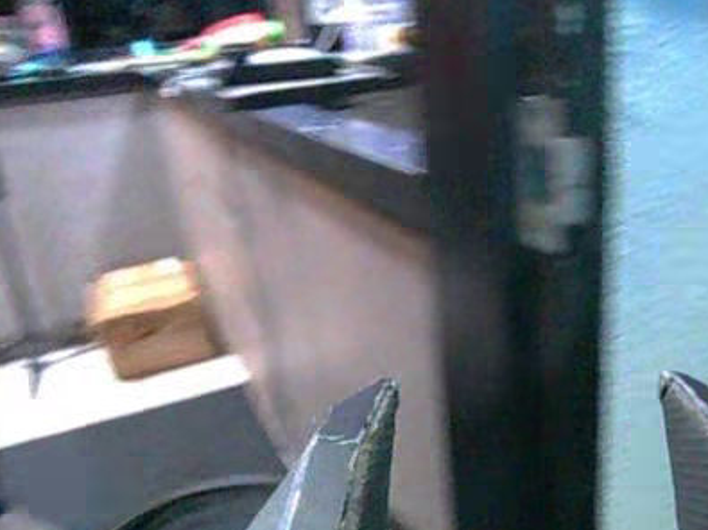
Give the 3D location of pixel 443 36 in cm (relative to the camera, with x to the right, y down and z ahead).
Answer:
(4.3, -10.9, 35.5)

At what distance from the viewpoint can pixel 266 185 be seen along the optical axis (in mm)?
1049

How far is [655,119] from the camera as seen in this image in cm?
32.3

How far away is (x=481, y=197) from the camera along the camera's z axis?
1.159 ft

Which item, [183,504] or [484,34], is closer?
[484,34]

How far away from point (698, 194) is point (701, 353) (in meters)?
0.091

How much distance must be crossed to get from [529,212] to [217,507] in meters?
0.395

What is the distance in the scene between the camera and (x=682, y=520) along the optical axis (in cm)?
9.4

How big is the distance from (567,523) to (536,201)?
17.8cm

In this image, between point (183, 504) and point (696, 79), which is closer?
point (696, 79)

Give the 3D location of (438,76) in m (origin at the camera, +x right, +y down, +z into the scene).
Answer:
(0.043, -0.094, 0.372)

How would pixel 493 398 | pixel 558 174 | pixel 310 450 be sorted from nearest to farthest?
pixel 310 450
pixel 558 174
pixel 493 398

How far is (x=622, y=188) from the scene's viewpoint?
0.327m

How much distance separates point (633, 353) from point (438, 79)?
171mm

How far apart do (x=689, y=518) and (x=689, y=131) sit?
0.929 feet

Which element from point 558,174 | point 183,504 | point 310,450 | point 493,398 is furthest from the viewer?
point 183,504

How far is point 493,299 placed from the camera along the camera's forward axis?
0.366 meters

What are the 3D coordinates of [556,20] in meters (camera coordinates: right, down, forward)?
(0.082, -0.099, 0.296)

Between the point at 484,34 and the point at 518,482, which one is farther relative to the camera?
the point at 518,482

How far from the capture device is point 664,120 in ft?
1.068

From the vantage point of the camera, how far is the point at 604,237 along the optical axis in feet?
1.087

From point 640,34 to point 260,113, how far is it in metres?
0.728

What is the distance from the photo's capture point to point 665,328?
362 mm
